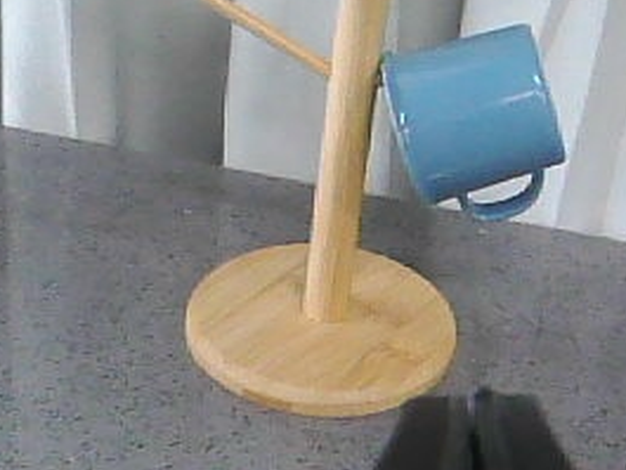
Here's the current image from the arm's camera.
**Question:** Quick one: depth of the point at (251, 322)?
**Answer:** From the viewpoint of this photo, the point at (251, 322) is 0.561m away.

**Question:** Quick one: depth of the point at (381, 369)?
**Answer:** From the viewpoint of this photo, the point at (381, 369) is 0.538m away.

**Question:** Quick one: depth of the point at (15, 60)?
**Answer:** From the viewpoint of this photo, the point at (15, 60) is 0.729m away.

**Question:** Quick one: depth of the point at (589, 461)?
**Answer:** From the viewpoint of this photo, the point at (589, 461) is 0.509m away.

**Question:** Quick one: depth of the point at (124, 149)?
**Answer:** From the viewpoint of this photo, the point at (124, 149) is 0.723m away.

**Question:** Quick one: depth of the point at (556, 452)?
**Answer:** From the viewpoint of this photo, the point at (556, 452) is 0.097m away.

